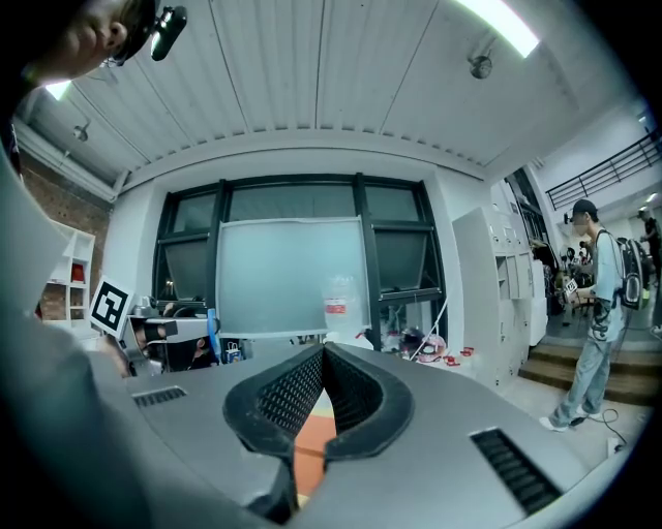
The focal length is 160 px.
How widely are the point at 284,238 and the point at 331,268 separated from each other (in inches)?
22.55

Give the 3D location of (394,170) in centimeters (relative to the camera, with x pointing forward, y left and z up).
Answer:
(165.8, -80.2, 116.0)

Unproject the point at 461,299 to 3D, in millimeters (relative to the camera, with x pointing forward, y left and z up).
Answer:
(1323, -1380, -345)

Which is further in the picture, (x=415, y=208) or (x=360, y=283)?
(x=415, y=208)

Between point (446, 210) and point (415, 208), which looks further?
point (415, 208)

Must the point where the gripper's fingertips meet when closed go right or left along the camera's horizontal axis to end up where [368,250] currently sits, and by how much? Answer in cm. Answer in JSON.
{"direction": "right", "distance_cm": 41.2}

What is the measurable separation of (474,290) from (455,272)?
0.952 ft

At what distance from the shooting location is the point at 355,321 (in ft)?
3.20

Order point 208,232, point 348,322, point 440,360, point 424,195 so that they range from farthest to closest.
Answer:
point 424,195 > point 208,232 > point 440,360 > point 348,322

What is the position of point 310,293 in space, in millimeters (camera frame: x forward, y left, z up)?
(1538, 179, -280)

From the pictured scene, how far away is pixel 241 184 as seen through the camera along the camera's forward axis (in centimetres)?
161.2

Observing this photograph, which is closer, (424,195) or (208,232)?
(208,232)

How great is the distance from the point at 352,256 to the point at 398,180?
124.6cm

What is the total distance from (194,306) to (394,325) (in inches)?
94.01

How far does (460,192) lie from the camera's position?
1558 millimetres

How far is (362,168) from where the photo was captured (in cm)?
164.3

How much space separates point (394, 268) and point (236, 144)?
7.393 feet

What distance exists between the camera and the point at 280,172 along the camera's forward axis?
159.7 centimetres

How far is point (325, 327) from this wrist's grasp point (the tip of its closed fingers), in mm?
1521

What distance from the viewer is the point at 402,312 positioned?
1.96m

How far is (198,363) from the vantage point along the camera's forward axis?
1119 millimetres

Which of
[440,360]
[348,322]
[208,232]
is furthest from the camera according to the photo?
[208,232]

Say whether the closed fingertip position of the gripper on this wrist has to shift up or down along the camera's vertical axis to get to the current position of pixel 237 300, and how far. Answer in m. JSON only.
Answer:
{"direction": "down", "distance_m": 0.294}

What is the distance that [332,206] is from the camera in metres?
1.78

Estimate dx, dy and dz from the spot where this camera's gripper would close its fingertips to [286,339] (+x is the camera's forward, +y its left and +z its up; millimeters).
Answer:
(1453, 451, -736)

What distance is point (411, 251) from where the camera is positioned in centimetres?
178.4

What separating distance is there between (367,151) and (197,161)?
1888 millimetres
